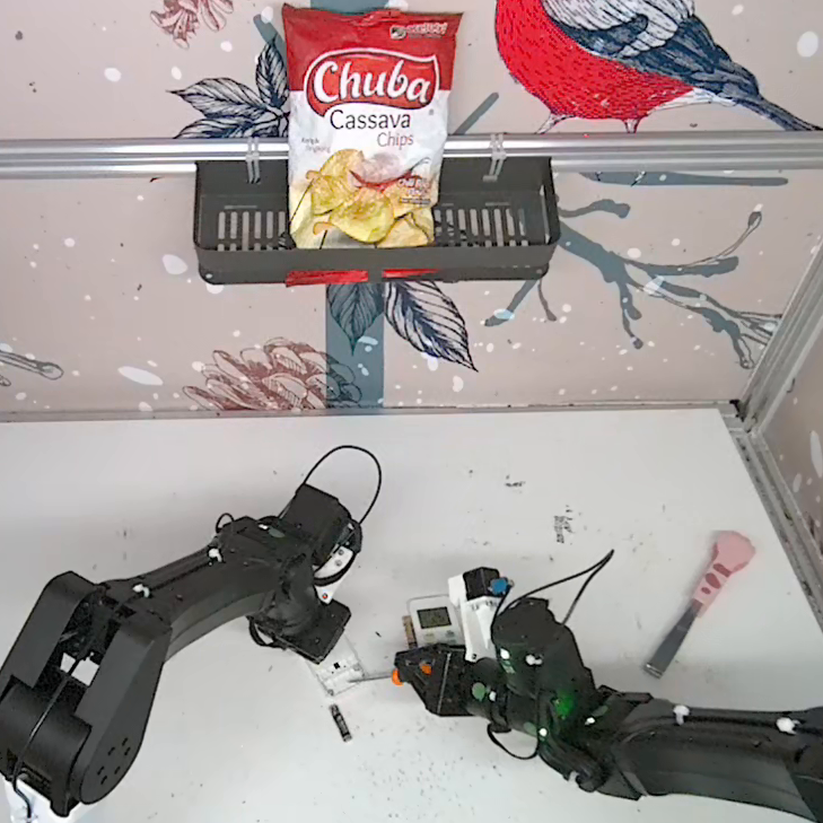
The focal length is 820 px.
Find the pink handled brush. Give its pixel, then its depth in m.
(734, 551), 1.042 m
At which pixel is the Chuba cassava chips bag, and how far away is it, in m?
(367, 94), 0.843 m
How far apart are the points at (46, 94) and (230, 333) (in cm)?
38.6
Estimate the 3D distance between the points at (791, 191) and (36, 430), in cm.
107.8
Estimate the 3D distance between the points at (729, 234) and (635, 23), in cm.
32.0
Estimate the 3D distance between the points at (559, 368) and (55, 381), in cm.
75.7
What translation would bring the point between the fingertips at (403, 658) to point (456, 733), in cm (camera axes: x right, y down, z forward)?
6.2, 8.9, 2.8
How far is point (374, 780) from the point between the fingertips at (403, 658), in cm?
13.5
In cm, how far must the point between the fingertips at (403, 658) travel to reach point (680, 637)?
35.6
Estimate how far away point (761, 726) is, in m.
0.549
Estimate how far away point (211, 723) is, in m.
0.920
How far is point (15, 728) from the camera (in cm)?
53.0
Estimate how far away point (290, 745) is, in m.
0.907
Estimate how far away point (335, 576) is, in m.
0.853
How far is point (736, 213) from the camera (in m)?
1.032
